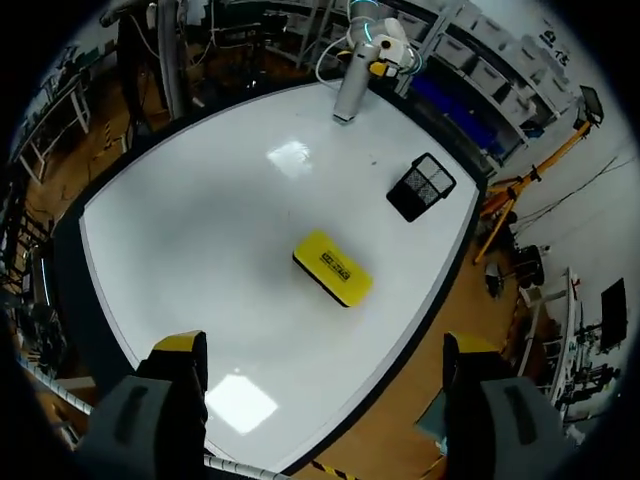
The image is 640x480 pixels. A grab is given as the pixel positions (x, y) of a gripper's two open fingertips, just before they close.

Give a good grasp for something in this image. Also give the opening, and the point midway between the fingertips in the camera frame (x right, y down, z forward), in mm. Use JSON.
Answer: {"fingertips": [[410, 163], [444, 200]], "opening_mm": 90, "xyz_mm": [180, -111, 329]}

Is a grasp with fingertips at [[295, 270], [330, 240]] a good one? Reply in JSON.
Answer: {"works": true}

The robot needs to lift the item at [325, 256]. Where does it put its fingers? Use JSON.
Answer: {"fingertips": [[297, 283], [343, 245]]}

